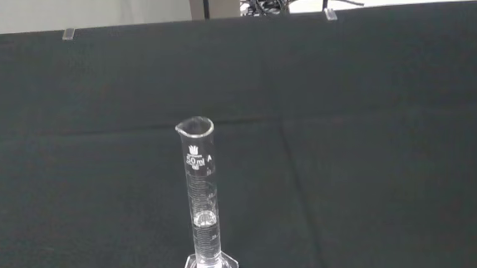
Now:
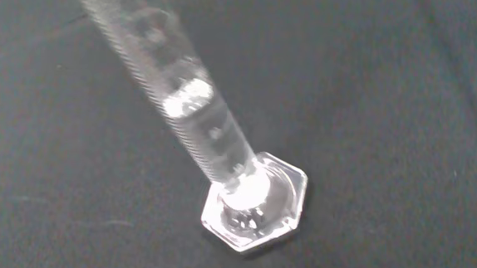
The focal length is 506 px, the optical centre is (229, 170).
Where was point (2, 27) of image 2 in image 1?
[14, 118]
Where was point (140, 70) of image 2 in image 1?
[196, 204]
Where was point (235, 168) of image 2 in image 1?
[214, 255]
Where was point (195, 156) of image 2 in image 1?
[198, 245]
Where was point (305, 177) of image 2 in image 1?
[238, 265]
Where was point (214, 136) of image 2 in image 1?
[213, 238]
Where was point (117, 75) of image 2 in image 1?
[117, 179]
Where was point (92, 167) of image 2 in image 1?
[103, 236]
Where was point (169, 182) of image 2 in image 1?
[158, 254]
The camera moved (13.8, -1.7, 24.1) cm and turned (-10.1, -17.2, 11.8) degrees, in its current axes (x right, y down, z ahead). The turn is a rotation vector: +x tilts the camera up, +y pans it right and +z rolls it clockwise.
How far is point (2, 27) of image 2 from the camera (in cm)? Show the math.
Match in image 1: (14, 118)
Lens distortion: small
Without the rotation = (14, 118) rotated by (10.1, 17.2, -11.8) degrees = (159, 61)
Parallax in x = 159 - 2 = 157 px
Pixels from centre = 159 - 229 = -70 px
Depth = (focal length * move right - pixels from centre * move ahead) / parallax = (506 * 13.8 - (-70) * 24.1) / 157 = (6982.8 - (-1687)) / 157 = 8669.8 / 157 = 55.2 cm
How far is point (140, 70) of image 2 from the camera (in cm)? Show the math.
Match in image 1: (196, 204)
Lens distortion: small
Without the rotation = (196, 204) rotated by (10.1, 17.2, -11.8) degrees = (348, 104)
Parallax in x = 348 - 140 = 208 px
Pixels from centre = 348 - 229 = 119 px
Depth = (focal length * move right - pixels from centre * move ahead) / parallax = (506 * 13.8 - 119 * 24.1) / 208 = (6982.8 - 2867.9) / 208 = 4114.9 / 208 = 19.8 cm
